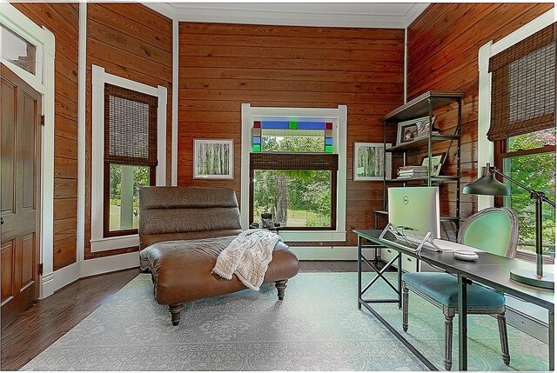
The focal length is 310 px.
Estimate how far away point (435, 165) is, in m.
3.561
